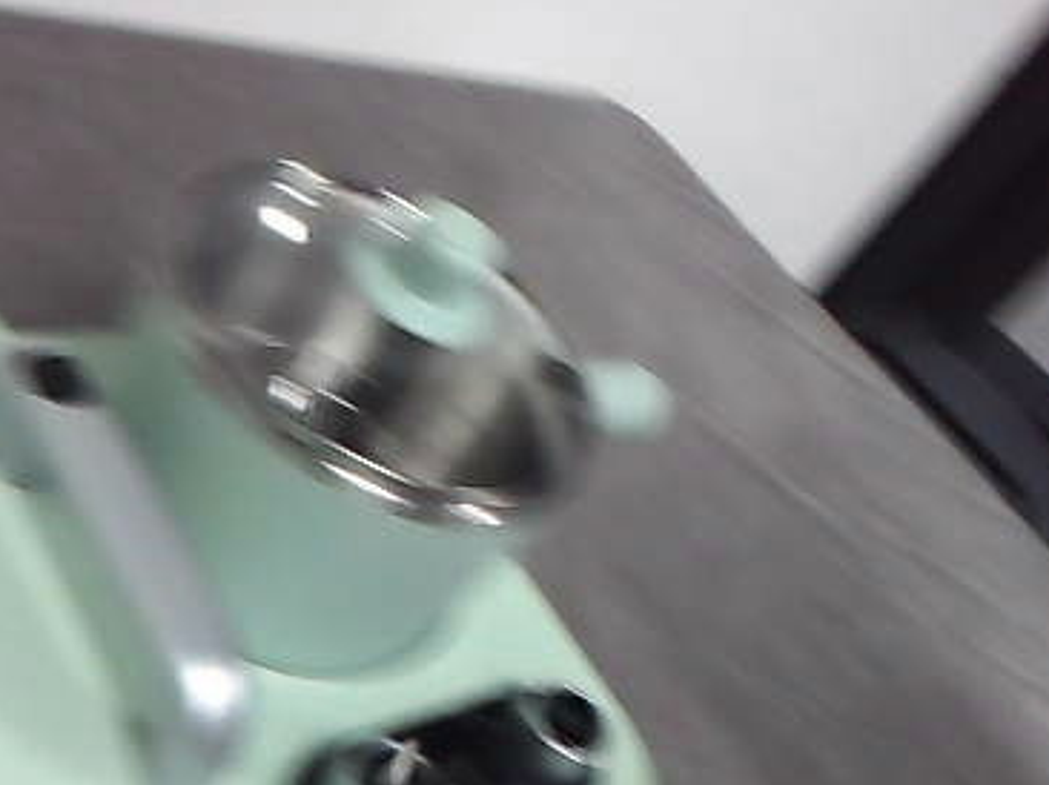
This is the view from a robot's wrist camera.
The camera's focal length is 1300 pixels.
the lid near 356,313 max extent: 148 millimetres
viewer distance to the lid near 356,313: 409 millimetres
